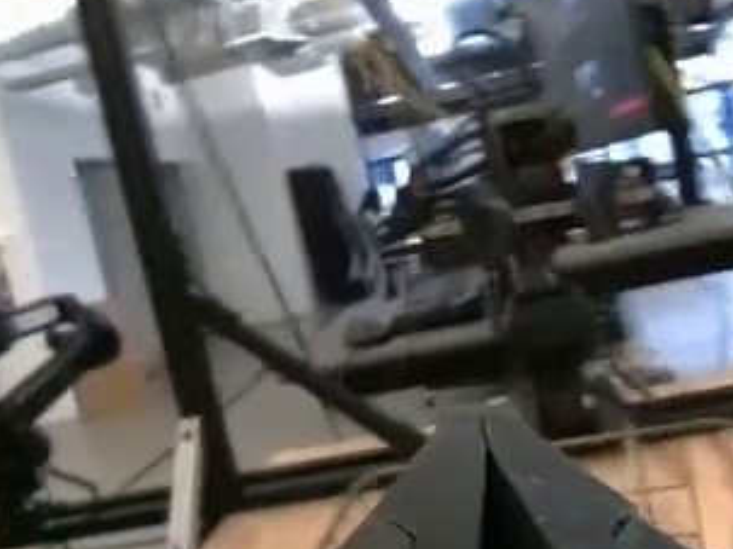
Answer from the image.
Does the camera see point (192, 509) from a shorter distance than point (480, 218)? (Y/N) N.
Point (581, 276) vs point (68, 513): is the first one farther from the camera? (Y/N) Y.
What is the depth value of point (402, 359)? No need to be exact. 44 in.
